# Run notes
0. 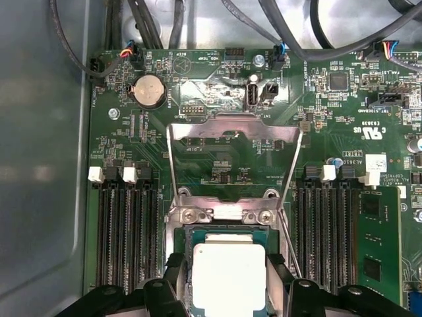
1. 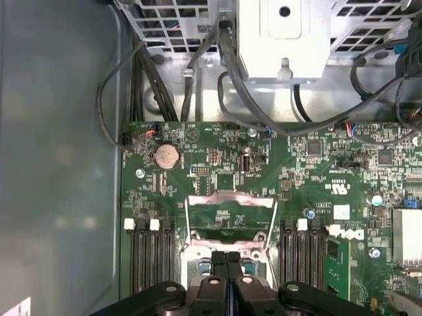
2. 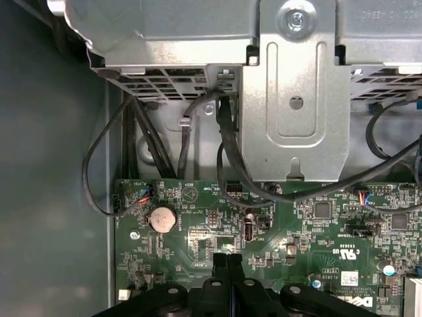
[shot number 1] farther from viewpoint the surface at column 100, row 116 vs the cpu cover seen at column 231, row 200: The cpu cover seen at column 231, row 200
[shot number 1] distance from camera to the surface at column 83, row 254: 16.7 cm
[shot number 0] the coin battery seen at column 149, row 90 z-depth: 16.6 cm
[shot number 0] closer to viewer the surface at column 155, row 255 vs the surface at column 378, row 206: The surface at column 378, row 206
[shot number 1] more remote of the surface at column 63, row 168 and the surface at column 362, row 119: The surface at column 362, row 119
